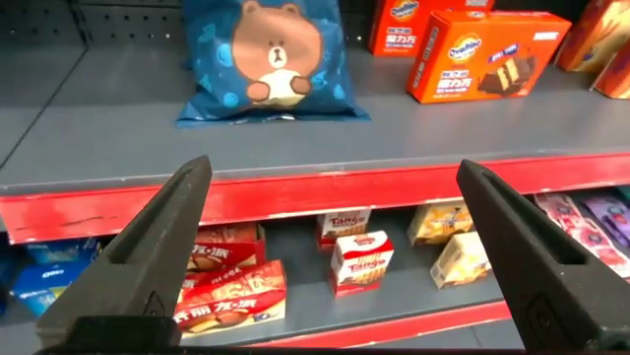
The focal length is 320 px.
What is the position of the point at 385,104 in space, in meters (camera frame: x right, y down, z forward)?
(0.092, -0.094, 0.426)

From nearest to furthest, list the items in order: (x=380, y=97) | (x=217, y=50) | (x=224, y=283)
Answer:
(x=217, y=50), (x=380, y=97), (x=224, y=283)

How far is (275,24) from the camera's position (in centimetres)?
30.6

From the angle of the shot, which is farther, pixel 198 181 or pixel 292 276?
pixel 292 276

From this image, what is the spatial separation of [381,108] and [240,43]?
193 mm

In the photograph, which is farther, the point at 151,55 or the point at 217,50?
the point at 151,55

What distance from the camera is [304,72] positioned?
32.8cm

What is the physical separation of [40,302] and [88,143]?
1.205ft

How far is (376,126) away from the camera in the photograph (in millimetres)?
385

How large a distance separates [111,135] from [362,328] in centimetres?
54.6

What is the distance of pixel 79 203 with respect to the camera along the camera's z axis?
27.5 centimetres

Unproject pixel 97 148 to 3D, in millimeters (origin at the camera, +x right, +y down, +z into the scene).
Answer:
(-208, -26, 310)

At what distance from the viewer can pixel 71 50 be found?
1.463ft

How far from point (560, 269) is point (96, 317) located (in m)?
0.099

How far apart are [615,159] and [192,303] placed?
0.618 meters

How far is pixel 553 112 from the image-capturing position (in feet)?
1.455

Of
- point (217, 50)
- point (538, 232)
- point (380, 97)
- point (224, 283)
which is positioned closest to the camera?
point (538, 232)

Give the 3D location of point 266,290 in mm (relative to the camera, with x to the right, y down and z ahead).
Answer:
(-82, 194, 551)

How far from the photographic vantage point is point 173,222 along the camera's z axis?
3.52 inches

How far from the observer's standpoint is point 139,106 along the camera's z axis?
36.6 centimetres

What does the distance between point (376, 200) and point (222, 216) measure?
0.163 metres

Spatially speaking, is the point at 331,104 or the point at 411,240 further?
the point at 411,240

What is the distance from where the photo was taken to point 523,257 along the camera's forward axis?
0.283ft
